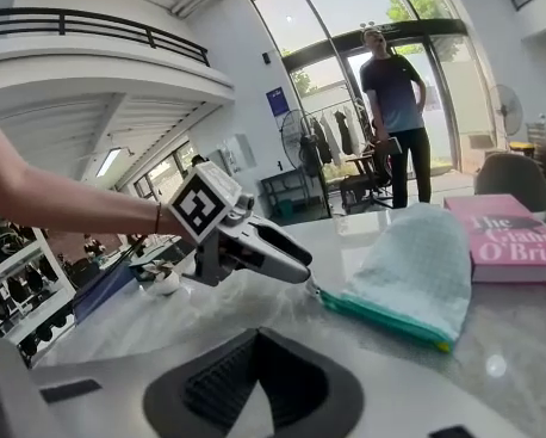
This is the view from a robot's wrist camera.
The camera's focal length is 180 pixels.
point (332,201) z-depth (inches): 123.3
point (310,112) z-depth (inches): 114.7
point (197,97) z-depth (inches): 94.5
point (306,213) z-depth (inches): 109.9
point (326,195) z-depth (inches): 86.4
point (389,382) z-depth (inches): 4.1
